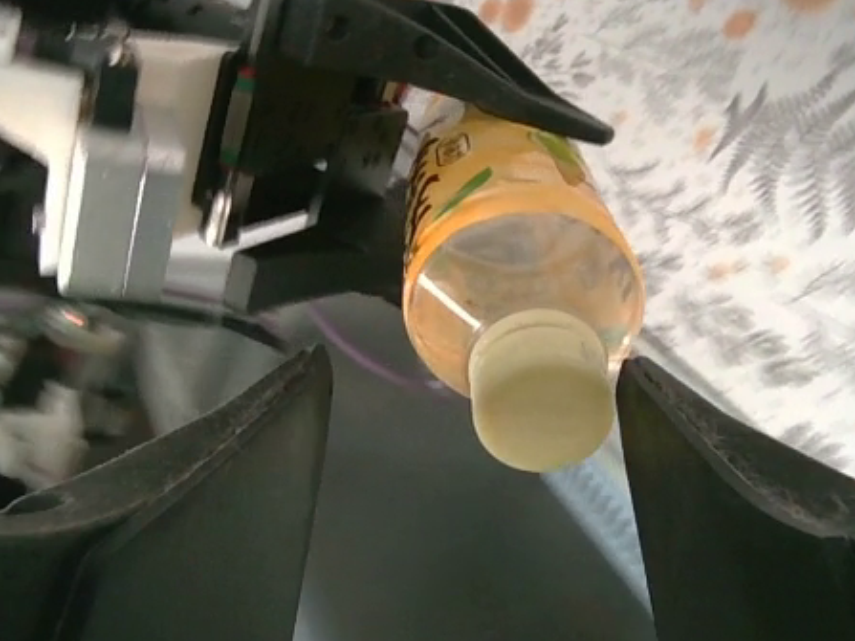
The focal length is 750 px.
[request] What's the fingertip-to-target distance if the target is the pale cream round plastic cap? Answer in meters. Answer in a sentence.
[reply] Measured at the fingertips, my distance to the pale cream round plastic cap is 0.014 m.
